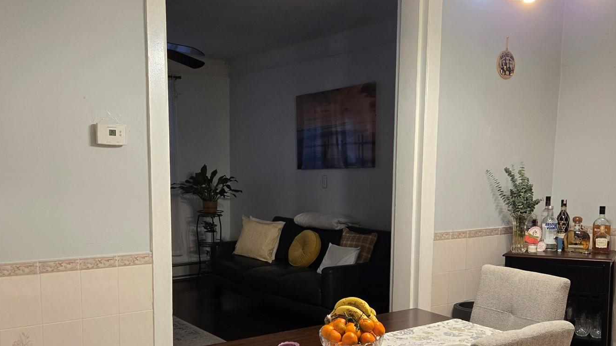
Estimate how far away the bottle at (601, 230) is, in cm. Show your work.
Edge pixels: (601, 206), (601, 254)
Physical span ≈ 29.7 cm
Apparent span = 254 - 206 = 48 px
Focal length ≈ 630 px
Depth = focal length × physical span / apparent span = 630 × 29.7 / 48 = 389.8 cm
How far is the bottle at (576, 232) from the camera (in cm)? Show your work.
Edge pixels: (578, 216), (578, 252)
Physical span ≈ 23.3 cm
Apparent span = 252 - 216 = 36 px
Depth = focal length × physical span / apparent span = 630 × 23.3 / 36 = 407.8 cm
